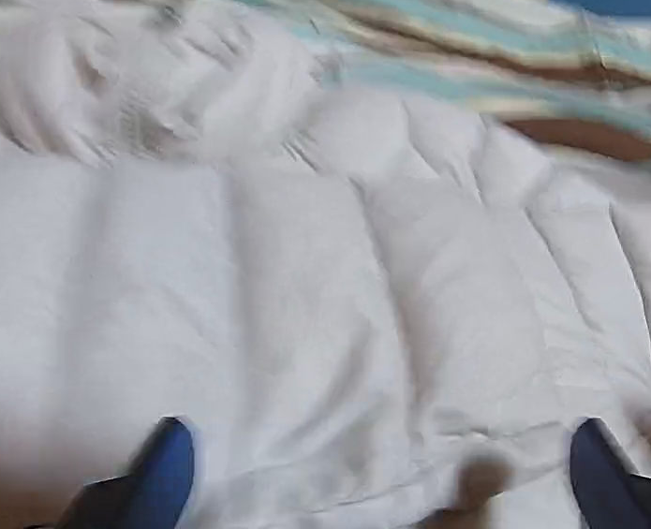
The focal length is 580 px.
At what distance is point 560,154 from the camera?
35.7 cm

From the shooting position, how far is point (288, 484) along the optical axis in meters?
0.139

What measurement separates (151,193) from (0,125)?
97 mm

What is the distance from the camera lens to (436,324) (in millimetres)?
175

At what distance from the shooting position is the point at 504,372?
16.6 cm

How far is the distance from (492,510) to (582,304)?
0.099 m

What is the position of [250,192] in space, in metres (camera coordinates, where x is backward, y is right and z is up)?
(-0.214, -0.028, 0.027)

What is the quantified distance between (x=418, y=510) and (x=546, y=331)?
0.085m

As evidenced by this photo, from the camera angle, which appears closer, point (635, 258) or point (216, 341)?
point (216, 341)

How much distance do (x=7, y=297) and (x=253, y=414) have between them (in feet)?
0.285

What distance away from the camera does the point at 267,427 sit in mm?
148

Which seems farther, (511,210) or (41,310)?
(511,210)

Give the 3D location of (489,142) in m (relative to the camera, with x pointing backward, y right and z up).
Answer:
(-0.285, 0.083, 0.063)

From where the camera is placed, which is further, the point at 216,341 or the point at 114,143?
the point at 114,143

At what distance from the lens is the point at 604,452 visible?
0.093 meters

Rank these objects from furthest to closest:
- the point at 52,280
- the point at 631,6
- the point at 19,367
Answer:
1. the point at 631,6
2. the point at 52,280
3. the point at 19,367

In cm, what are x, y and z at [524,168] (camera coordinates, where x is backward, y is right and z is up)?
(-28.0, 10.0, 5.0)

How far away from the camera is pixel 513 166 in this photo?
279 millimetres

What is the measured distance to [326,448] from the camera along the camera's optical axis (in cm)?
14.6

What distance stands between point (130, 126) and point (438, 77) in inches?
10.79

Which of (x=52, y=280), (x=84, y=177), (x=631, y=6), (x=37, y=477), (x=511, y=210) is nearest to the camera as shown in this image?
(x=37, y=477)

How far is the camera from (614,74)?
30.22 inches

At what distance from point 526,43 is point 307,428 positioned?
31.49 inches
